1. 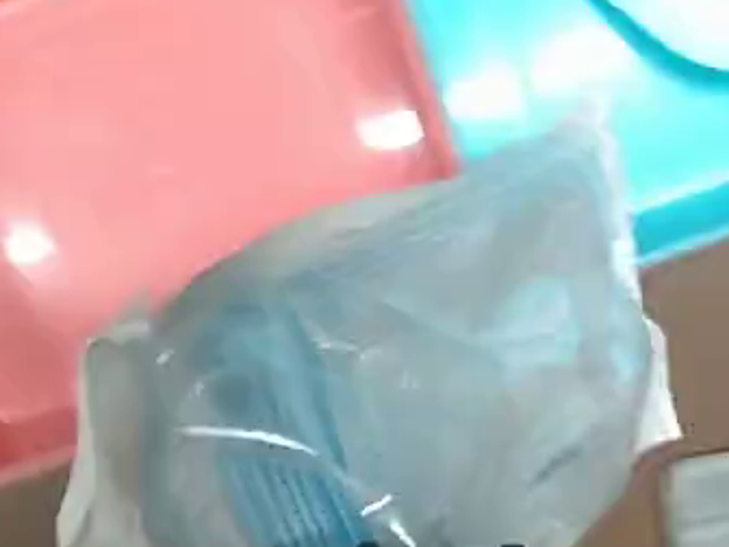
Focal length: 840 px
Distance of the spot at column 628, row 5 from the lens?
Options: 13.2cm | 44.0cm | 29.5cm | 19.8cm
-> 44.0cm
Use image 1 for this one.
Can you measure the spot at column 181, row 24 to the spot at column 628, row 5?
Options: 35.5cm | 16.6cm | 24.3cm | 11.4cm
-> 24.3cm
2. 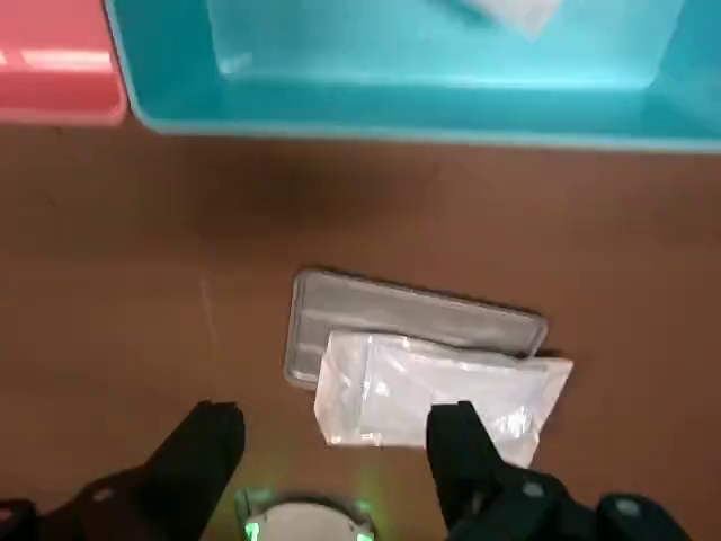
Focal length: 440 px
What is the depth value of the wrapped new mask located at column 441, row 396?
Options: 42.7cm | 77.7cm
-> 42.7cm
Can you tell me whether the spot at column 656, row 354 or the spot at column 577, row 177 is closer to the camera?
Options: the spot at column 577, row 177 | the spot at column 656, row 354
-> the spot at column 577, row 177
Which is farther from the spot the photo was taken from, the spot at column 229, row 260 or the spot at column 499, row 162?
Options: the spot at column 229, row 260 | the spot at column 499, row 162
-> the spot at column 229, row 260
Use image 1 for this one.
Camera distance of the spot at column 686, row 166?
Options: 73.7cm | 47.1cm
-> 47.1cm
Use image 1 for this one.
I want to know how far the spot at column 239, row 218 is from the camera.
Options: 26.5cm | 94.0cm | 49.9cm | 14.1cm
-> 49.9cm
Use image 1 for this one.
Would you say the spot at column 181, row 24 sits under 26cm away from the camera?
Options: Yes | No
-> No
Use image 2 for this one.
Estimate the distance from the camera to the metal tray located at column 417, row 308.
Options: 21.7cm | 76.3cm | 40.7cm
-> 40.7cm
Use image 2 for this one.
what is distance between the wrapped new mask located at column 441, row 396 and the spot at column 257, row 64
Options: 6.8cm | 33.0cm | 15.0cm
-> 33.0cm
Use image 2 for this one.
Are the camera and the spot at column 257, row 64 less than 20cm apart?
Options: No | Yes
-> No
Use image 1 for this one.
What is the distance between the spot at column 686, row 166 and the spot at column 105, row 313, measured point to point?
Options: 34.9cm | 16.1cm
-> 34.9cm
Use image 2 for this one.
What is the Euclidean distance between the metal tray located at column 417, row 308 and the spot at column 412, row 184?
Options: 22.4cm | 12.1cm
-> 12.1cm
